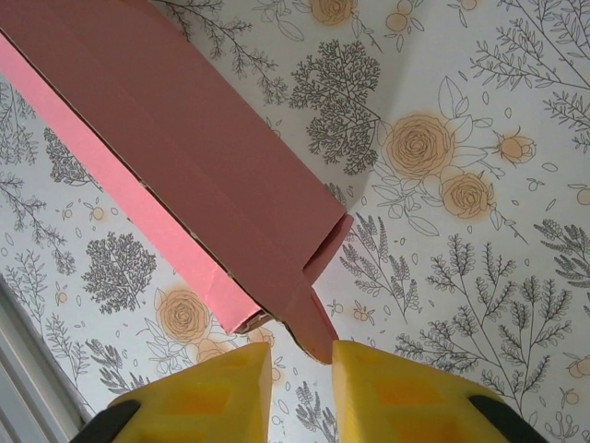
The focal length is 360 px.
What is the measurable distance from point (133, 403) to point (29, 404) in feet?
0.999

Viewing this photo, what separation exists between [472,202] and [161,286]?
0.706 feet

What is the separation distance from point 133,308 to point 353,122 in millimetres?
204

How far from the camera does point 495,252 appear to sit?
21.5 cm

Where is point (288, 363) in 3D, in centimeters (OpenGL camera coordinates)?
(-0.6, -9.6, -24.2)

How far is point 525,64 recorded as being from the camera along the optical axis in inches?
8.22

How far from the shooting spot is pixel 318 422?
0.240m

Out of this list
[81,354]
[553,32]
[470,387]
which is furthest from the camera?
[81,354]

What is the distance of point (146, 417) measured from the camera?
0.192 ft

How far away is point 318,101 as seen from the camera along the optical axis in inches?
9.12

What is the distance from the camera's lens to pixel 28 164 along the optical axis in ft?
0.900

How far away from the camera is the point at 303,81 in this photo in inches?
9.17

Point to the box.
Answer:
[184,157]

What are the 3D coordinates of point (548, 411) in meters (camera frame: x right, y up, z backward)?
(0.150, -0.114, -0.213)

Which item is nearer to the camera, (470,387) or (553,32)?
(470,387)

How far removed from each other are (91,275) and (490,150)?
0.288 metres

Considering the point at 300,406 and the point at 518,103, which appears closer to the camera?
the point at 518,103

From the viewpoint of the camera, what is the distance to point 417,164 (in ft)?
0.728
